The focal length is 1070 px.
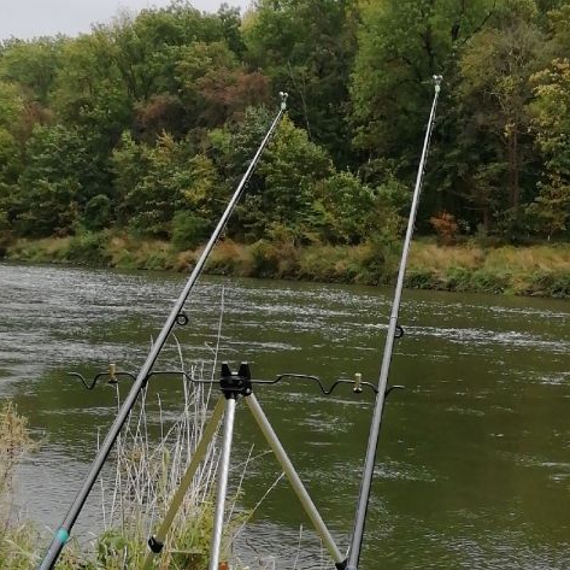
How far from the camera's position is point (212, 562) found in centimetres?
318

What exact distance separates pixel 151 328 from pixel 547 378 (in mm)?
8451

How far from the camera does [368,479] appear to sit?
3.39 m

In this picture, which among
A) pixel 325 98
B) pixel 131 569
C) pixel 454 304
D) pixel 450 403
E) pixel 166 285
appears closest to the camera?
pixel 131 569

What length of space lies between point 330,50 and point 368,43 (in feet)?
30.5

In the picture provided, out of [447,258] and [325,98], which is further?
[325,98]

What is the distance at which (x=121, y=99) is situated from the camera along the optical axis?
221 feet

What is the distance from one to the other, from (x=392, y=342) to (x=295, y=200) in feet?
131

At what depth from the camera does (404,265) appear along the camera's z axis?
4.51 m

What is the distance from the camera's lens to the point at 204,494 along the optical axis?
5710 millimetres

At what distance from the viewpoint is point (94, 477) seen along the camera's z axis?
304cm

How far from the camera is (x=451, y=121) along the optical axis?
46.5 m

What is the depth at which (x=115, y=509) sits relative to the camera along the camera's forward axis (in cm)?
552

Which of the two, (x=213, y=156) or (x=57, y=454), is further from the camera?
(x=213, y=156)

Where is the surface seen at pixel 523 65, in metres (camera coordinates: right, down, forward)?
(9.76, -8.94, 43.92)

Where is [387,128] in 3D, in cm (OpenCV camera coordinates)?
(481, -727, 5034)

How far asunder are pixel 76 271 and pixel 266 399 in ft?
103

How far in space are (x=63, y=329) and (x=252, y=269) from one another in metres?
21.3

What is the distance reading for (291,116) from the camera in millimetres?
55650

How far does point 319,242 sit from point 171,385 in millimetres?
26907

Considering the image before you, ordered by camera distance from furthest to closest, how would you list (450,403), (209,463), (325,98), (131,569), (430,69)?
(325,98) → (430,69) → (450,403) → (209,463) → (131,569)

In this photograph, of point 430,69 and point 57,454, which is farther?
point 430,69

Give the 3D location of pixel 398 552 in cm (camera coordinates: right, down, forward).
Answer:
(78, 185, 727)
